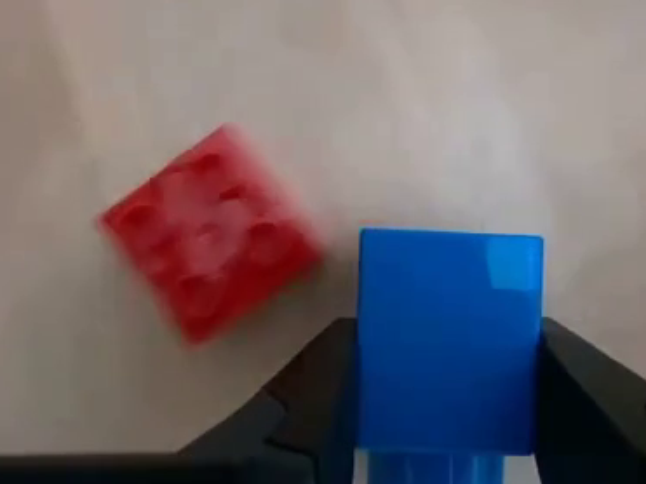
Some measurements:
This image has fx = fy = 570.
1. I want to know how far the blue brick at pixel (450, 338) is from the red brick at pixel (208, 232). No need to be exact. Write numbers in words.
Five centimetres.
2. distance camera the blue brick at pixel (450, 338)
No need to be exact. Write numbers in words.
Nine centimetres.
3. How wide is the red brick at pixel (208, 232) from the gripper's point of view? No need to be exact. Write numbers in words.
Three centimetres.
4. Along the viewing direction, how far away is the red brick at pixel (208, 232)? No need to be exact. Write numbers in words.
Eleven centimetres.
